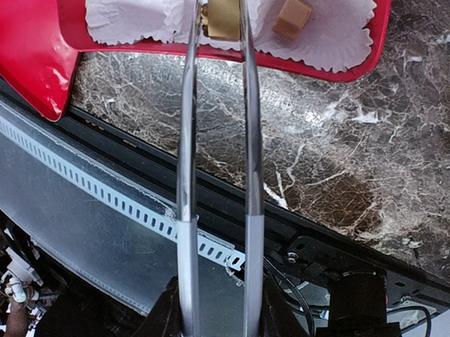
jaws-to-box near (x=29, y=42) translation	Left: 21.0 centimetres, up: 10.8 centimetres and forward: 18.5 centimetres.
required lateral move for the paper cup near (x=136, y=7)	Left.
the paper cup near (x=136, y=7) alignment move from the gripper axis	Left: 6.3 centimetres and up: 11.5 centimetres.
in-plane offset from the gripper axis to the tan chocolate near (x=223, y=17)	Right: 0.1 centimetres and up: 9.9 centimetres.
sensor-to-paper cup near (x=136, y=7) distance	16.4 centimetres.
